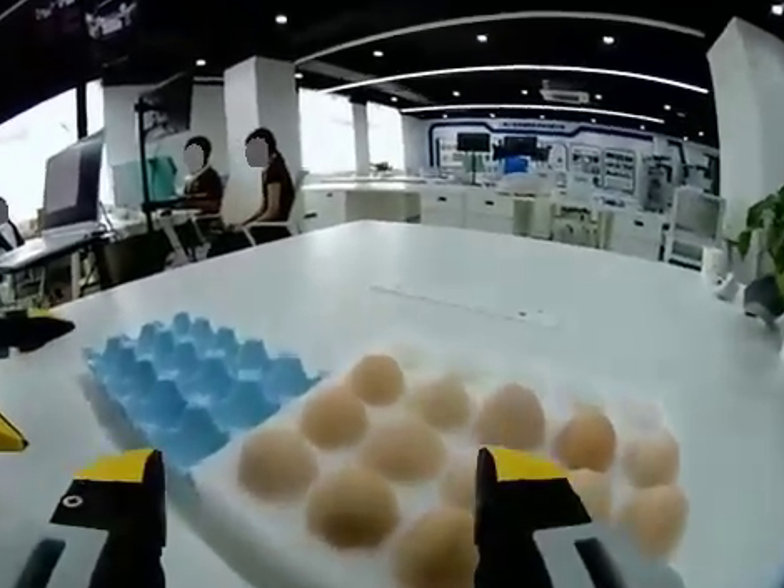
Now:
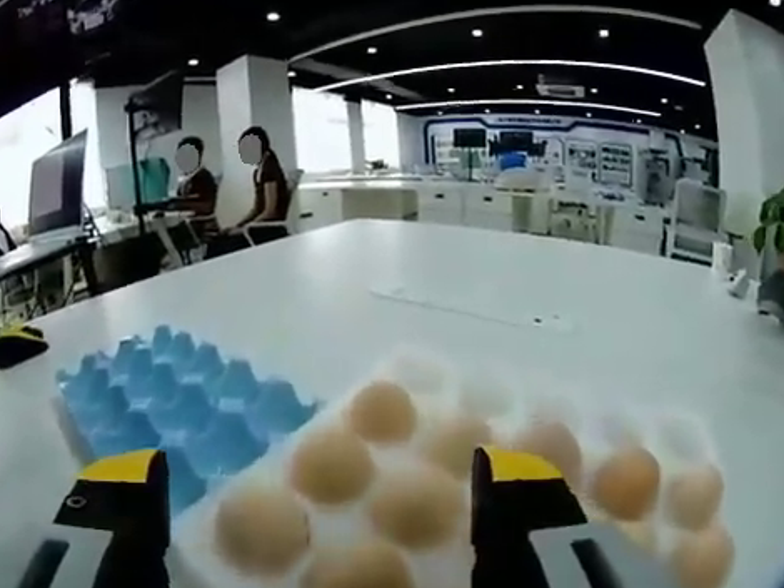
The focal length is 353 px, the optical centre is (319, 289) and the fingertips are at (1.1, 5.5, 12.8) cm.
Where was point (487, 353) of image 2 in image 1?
[476, 341]
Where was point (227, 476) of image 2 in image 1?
[246, 430]
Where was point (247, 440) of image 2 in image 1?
[262, 402]
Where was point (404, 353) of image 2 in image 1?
[399, 338]
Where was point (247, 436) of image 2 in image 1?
[262, 399]
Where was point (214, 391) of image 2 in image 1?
[233, 364]
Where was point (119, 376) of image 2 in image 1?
[145, 354]
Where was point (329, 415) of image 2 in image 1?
[331, 382]
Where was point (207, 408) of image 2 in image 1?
[227, 378]
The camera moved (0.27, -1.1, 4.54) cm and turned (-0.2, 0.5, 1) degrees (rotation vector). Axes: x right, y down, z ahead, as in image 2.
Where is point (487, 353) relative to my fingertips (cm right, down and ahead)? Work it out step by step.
In image 1: (476, 341)
Lens distortion: too large to triangulate
Estimated depth ≈ 33.5 cm
Right of the camera ≈ 17.6 cm
Down from the camera ≈ 6.7 cm
From the fingertips = (right, down, depth) - fingertips = (17.6, 6.7, 33.5) - (1.1, 5.5, 12.8) = (16.5, 1.2, 20.7) cm
Would closing now pinch that exact spot? no
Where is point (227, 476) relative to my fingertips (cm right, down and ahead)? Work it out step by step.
In image 1: (246, 430)
Lens distortion: too large to triangulate
Estimated depth ≈ 17.0 cm
Right of the camera ≈ -5.0 cm
Down from the camera ≈ 10.3 cm
From the fingertips = (right, down, depth) - fingertips = (-5.0, 10.3, 17.0) - (1.1, 5.5, 12.8) = (-6.1, 4.8, 4.2) cm
Would closing now pinch that exact spot? no
